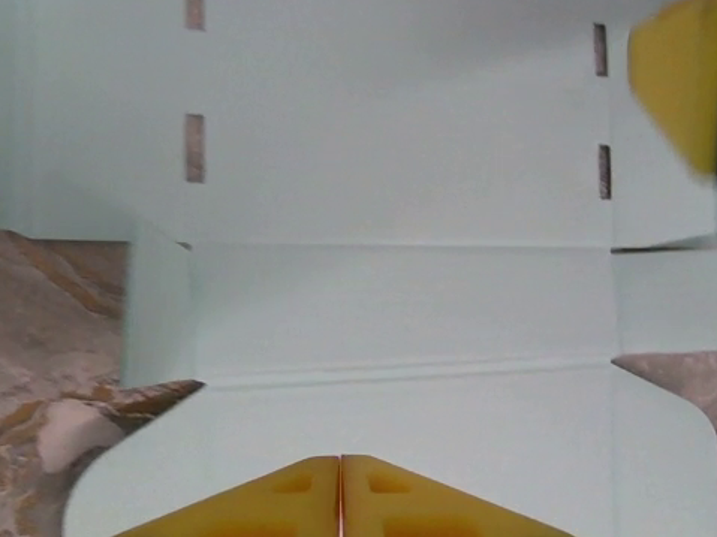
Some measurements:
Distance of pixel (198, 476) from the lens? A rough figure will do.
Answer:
about 7 in
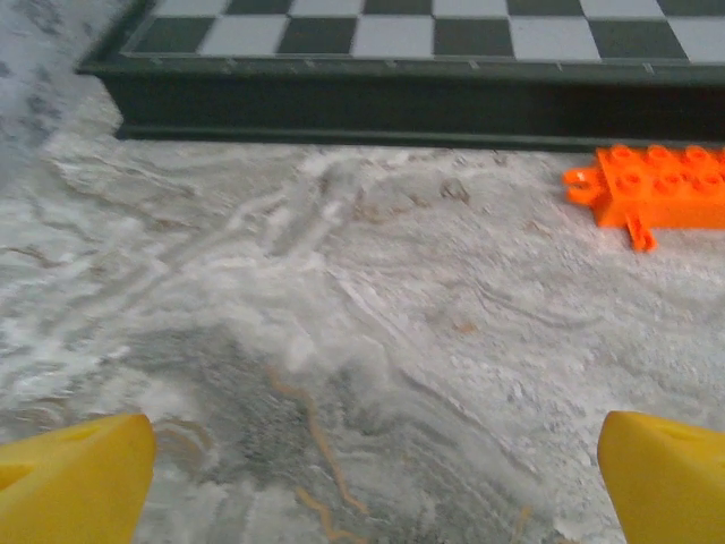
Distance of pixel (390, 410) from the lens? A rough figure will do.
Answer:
about 6 in
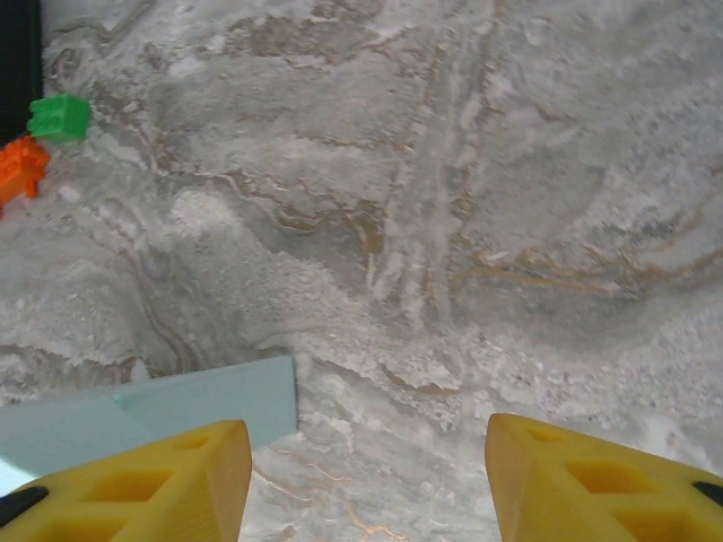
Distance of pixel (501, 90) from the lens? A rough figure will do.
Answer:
about 8 in
